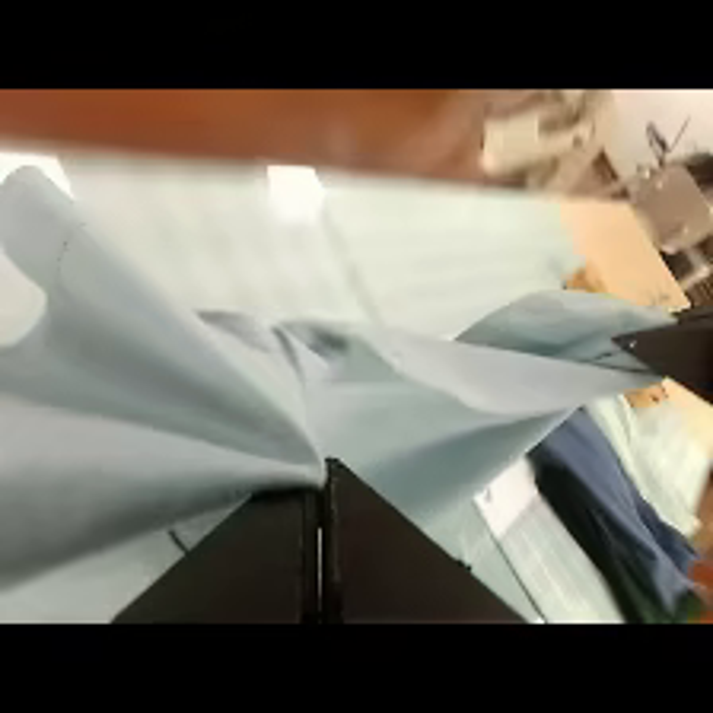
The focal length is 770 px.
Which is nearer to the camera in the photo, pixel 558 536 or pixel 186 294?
pixel 186 294

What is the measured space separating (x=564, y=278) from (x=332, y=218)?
851mm

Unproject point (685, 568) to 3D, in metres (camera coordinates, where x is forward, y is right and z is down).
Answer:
(1.241, 0.574, 0.324)

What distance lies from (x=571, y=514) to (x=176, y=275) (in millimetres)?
724

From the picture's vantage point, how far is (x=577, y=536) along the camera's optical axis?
3.760ft

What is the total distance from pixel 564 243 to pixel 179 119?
1.24 metres

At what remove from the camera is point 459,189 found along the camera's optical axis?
4.987ft

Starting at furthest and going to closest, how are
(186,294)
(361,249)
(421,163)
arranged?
1. (421,163)
2. (361,249)
3. (186,294)

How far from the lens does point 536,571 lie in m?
1.01

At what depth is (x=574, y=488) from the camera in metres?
1.15

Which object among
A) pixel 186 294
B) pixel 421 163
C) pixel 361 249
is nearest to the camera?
pixel 186 294

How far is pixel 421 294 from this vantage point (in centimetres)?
115.4

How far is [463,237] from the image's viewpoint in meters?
1.40

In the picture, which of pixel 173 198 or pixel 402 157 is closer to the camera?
pixel 173 198

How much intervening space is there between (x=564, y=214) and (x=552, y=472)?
1075 mm

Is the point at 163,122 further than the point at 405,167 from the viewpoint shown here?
No

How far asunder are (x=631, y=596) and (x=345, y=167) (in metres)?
0.78

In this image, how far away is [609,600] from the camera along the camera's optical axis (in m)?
1.11

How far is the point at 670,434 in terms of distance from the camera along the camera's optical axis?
66.32 inches

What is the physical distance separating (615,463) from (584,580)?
23.6cm

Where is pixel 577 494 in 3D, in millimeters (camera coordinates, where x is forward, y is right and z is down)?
(1149, 369, 190)

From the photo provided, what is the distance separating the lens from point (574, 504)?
1.16 meters

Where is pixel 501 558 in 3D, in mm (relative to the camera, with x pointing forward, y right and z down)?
(960, 212, 239)
